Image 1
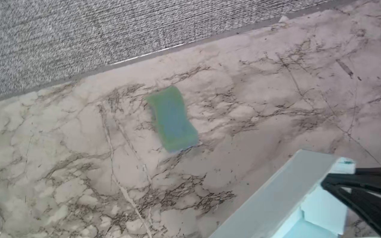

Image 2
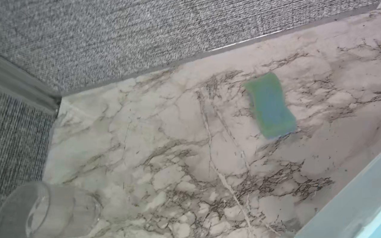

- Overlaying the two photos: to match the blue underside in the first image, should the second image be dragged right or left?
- Left.
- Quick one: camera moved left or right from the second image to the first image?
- Right.
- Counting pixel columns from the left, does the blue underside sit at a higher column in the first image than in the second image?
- No.
